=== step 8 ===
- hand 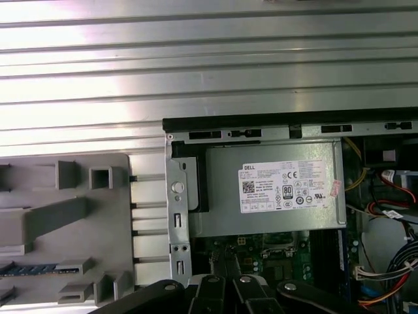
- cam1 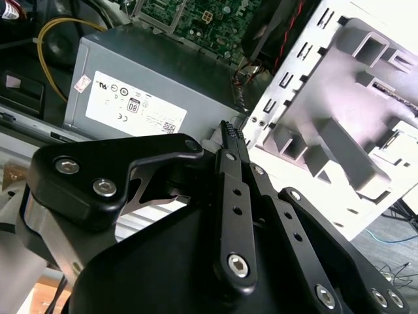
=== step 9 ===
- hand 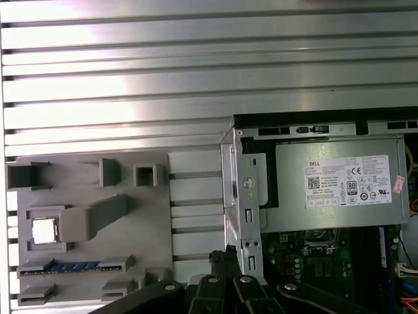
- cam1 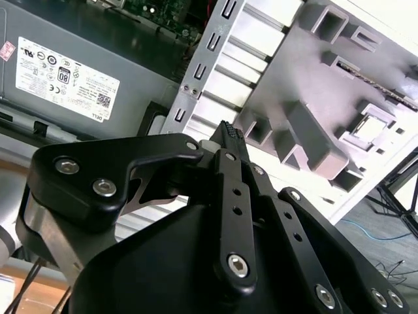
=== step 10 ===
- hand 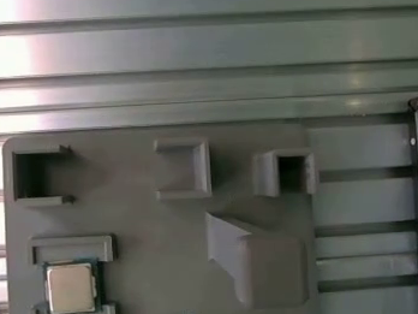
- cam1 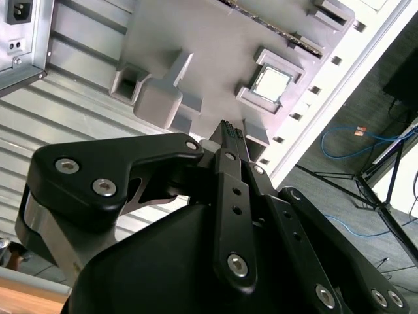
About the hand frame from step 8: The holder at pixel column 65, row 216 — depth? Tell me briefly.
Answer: 317 mm.
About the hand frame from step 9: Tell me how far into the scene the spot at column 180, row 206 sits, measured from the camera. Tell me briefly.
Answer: Its depth is about 382 mm.
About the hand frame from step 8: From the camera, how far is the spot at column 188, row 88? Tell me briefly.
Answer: Roughly 387 mm.
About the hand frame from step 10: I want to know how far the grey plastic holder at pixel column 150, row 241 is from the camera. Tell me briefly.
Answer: Its depth is about 333 mm.
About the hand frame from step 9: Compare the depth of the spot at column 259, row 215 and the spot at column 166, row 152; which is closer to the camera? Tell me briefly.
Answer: Going with the spot at column 259, row 215.
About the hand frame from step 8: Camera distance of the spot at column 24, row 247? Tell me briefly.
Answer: Approximately 356 mm.
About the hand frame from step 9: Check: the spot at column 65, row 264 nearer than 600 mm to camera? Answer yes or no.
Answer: Yes
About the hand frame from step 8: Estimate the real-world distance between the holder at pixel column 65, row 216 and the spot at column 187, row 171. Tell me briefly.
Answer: Approximately 199 mm.
